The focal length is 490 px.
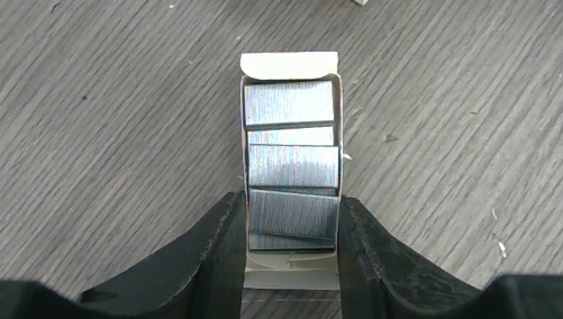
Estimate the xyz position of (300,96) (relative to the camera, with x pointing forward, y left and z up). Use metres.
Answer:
(0.142, -0.006, 0.019)

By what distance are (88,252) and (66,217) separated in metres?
0.013

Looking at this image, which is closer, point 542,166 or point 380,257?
point 380,257

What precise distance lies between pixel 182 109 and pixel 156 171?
0.86 inches

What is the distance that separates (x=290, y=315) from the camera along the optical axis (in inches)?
5.93

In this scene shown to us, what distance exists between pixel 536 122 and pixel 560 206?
1.08 inches

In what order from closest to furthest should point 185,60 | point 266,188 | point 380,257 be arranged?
point 380,257
point 266,188
point 185,60

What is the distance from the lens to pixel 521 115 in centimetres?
15.4

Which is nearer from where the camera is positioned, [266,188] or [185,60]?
[266,188]

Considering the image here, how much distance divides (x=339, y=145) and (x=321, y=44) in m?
0.039

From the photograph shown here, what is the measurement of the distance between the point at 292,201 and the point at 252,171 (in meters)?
0.015

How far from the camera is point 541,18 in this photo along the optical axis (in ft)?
0.516

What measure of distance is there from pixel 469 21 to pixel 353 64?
0.042m

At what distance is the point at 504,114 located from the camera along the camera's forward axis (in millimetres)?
154

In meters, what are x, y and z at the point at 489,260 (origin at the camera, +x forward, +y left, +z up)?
(0.149, -0.065, -0.031)

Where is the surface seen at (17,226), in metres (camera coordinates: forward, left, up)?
(0.159, 0.085, -0.022)

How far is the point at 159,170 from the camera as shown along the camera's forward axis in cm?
15.9

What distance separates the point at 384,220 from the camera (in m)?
0.152

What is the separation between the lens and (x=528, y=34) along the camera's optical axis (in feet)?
0.515

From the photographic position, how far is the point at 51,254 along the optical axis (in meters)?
0.157

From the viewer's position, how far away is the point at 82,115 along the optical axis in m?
0.163

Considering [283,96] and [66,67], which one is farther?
[66,67]

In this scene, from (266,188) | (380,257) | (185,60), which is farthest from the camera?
(185,60)
